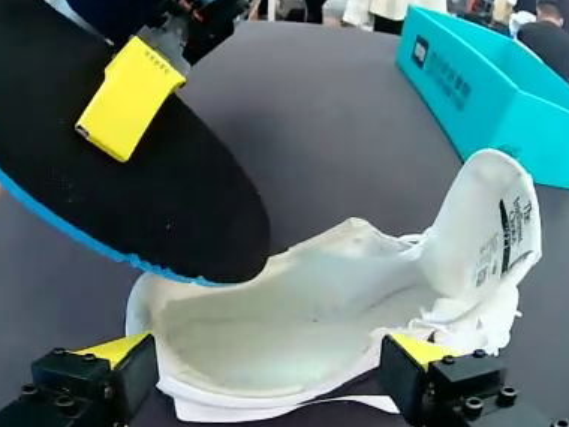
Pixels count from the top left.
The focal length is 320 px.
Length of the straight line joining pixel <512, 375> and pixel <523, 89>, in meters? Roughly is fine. 0.62 m
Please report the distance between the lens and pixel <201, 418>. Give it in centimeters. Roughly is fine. 17 cm
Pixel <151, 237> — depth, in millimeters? 88 mm
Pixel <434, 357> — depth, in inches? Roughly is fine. 3 in
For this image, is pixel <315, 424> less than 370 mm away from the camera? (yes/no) Yes
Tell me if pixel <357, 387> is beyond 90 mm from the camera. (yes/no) Yes
